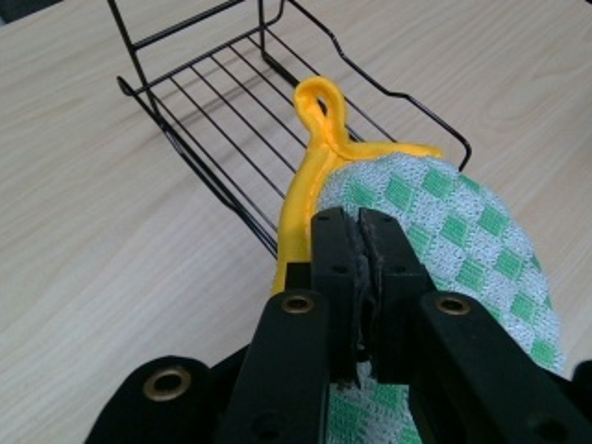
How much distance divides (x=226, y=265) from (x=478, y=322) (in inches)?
8.49

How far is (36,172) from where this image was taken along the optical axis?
0.294 meters

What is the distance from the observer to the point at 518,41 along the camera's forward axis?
14.77 inches

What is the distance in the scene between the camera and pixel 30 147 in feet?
0.995

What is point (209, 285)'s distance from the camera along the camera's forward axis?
0.856 ft

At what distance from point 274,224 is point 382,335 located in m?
0.204

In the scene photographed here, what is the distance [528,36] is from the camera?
0.380 meters

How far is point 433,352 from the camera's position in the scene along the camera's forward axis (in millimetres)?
65

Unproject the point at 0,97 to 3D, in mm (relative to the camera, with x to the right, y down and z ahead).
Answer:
(-229, -97, 323)

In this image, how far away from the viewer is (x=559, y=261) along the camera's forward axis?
0.900ft

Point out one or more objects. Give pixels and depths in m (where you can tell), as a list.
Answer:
- pot holder (441, 230): 0.135 m
- wire rack (230, 102)

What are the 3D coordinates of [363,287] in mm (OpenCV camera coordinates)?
(14, 14, 85)

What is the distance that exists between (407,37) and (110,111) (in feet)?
0.881

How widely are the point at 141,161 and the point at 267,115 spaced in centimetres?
10.2

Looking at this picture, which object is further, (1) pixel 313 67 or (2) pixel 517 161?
(1) pixel 313 67

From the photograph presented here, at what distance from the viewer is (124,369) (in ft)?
0.781

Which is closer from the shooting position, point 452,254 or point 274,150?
point 452,254

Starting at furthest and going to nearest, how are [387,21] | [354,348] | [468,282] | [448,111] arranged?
1. [387,21]
2. [448,111]
3. [468,282]
4. [354,348]
